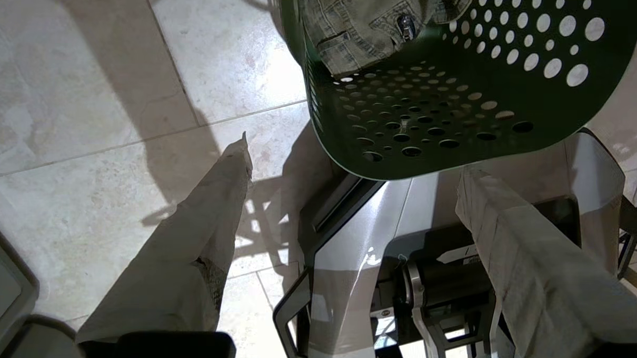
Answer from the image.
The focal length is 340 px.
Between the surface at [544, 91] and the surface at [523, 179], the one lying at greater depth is the surface at [523, 179].
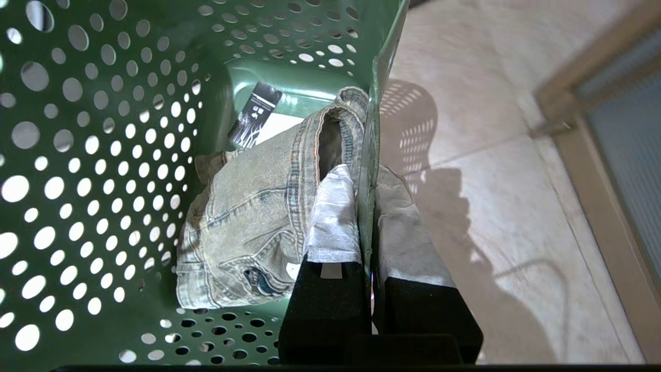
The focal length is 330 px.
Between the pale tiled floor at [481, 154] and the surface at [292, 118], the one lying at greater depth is the pale tiled floor at [481, 154].
